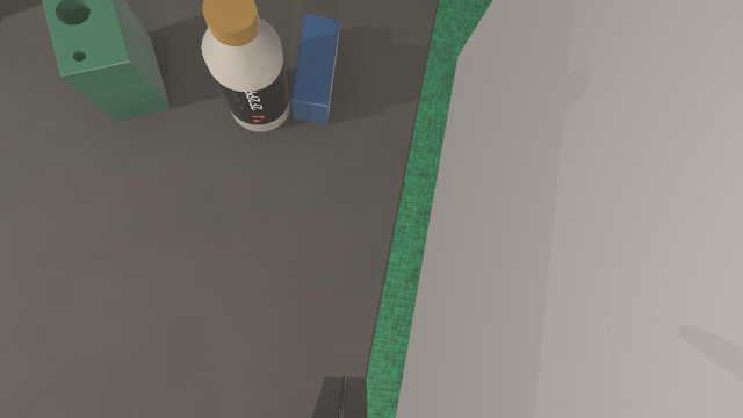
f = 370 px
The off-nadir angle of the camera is 14 deg.
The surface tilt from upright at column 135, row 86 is 0 deg.
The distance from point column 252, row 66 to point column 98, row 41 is 10.9 centimeters.
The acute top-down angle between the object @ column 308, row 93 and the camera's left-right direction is 84 deg.
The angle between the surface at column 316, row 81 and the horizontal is 0 deg.
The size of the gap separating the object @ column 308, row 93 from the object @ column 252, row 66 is 0.5 centimeters.
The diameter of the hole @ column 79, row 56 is 0.8 centimeters.
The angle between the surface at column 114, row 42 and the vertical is 90 deg.
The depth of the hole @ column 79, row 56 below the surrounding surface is 0.8 centimeters.
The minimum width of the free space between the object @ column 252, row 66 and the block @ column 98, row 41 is 4.8 centimeters.
